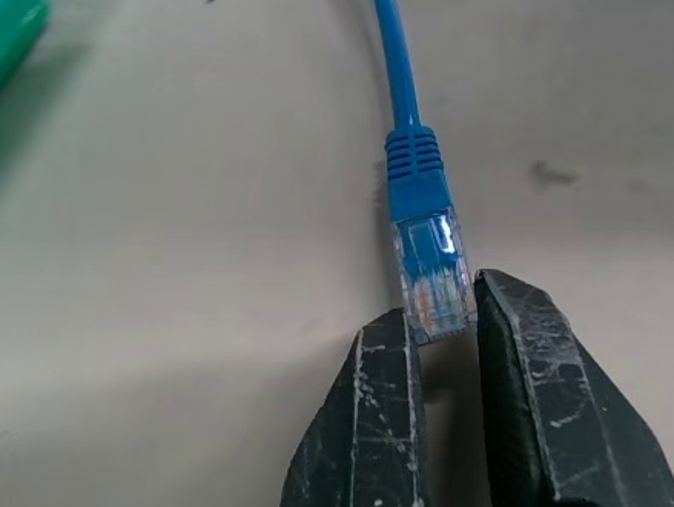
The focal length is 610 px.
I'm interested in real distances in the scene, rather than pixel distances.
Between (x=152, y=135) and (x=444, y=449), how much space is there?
0.286 feet

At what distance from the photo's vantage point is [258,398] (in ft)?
0.31

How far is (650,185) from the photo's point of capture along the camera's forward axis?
10.5 centimetres

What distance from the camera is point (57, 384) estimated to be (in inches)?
4.02

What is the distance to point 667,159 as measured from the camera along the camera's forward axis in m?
0.11

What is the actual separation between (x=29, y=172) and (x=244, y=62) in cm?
5.1

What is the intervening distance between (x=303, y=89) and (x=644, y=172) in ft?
0.23

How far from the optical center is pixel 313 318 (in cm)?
10.0

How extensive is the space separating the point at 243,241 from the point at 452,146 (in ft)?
0.14

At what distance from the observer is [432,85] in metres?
0.12

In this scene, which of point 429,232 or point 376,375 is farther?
point 429,232

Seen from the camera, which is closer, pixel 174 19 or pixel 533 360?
pixel 533 360

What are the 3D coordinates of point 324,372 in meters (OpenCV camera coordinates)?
(-0.002, 0.019, 0.094)

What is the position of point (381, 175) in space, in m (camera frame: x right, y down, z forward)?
(0.009, -0.015, 0.116)

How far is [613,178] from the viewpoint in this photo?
107 mm

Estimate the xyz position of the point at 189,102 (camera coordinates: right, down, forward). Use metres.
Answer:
(-0.031, -0.032, 0.134)

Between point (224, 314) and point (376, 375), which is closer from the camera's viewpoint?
point (376, 375)

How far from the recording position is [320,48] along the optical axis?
5.44 inches

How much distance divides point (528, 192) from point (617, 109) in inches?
1.10

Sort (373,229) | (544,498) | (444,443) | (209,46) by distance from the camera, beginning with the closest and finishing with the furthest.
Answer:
1. (544,498)
2. (444,443)
3. (373,229)
4. (209,46)

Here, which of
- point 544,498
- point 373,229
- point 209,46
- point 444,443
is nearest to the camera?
point 544,498

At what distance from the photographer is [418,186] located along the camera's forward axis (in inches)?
4.24
